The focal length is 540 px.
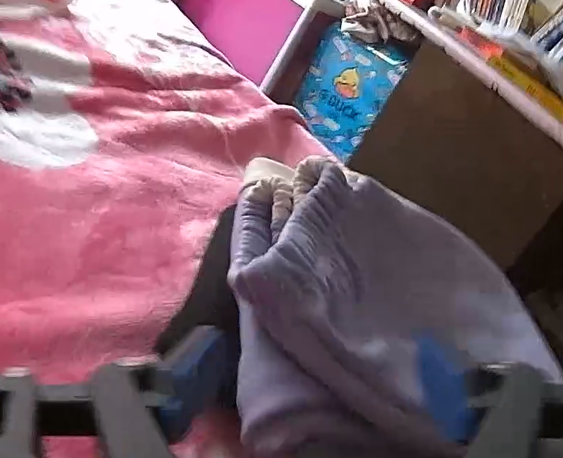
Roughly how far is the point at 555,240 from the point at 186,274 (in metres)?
0.705

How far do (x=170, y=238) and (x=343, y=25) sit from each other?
1.155 meters

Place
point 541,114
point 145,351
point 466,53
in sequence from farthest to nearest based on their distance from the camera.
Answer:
point 466,53
point 541,114
point 145,351

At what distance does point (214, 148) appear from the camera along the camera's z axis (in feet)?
1.325

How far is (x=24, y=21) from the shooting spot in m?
0.416

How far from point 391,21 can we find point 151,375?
1264 mm

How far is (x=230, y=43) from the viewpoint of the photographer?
1623 mm

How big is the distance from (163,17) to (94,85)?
0.271 meters

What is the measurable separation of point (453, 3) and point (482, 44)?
0.974ft

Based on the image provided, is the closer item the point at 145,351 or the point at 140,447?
the point at 140,447

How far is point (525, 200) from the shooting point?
75.9cm

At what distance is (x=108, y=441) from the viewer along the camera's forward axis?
0.242ft

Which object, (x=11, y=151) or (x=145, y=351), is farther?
(x=11, y=151)

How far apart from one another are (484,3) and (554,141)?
647mm

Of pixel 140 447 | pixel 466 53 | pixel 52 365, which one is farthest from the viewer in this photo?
pixel 466 53

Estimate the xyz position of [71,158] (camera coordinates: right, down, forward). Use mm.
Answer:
(-129, -42, 308)

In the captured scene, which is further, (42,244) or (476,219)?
(476,219)

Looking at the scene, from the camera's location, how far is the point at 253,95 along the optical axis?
0.509 metres

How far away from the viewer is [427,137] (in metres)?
0.909

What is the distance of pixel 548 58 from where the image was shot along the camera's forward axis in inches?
37.95

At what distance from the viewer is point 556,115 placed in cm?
77.0

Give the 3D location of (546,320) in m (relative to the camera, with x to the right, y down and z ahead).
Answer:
(0.468, 0.166, 0.864)

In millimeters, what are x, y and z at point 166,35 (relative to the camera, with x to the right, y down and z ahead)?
(-131, -214, 563)
